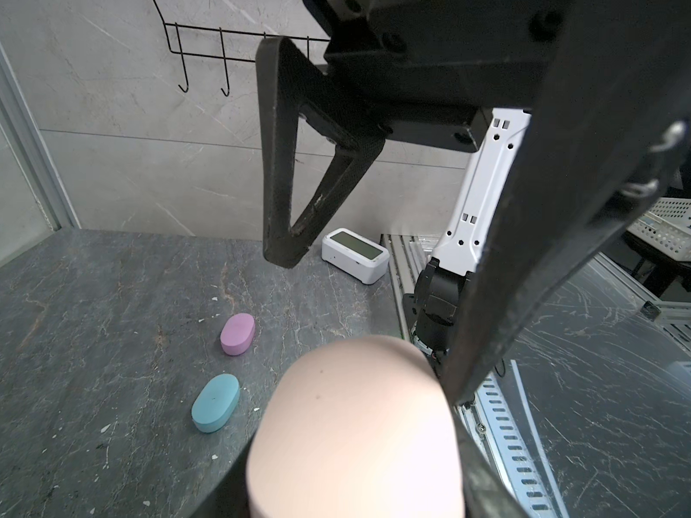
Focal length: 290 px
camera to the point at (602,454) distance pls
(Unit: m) 0.349 m or so.
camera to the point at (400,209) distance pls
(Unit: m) 0.696 m or so.
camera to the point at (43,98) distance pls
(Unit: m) 0.569 m or so.
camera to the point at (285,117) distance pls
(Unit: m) 0.106 m or so.
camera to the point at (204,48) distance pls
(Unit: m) 0.516 m or so.
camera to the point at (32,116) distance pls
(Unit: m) 0.584 m or so.
